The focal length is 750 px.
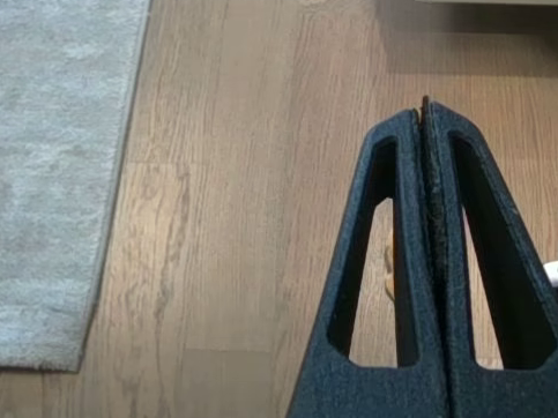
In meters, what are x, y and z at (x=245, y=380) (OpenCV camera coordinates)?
(-0.047, 0.243, 1.089)

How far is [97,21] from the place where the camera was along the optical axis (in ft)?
4.397

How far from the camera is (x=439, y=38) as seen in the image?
1.278 meters

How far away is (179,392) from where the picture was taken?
3.588ft

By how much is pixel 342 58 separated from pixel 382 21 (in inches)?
4.25

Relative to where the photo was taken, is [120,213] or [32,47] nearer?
[120,213]

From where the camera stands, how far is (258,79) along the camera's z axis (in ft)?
4.184

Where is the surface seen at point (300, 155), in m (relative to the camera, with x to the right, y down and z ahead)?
(0.035, -0.090, 1.215)

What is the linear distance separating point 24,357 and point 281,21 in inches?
27.10

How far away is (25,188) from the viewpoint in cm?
122.6

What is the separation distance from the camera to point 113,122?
4.132 ft

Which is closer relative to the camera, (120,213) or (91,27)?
(120,213)

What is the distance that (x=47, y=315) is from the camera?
1.141 metres

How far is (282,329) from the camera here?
111.0 cm

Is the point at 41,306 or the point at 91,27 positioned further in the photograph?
the point at 91,27

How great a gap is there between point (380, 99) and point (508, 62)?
23.9 cm

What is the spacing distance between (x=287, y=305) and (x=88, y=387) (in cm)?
30.3

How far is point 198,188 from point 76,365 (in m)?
0.316

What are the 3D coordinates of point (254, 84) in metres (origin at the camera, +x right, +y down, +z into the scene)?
(-0.043, -0.215, 1.272)

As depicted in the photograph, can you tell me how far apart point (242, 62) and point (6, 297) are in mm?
529

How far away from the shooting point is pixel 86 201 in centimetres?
120.8
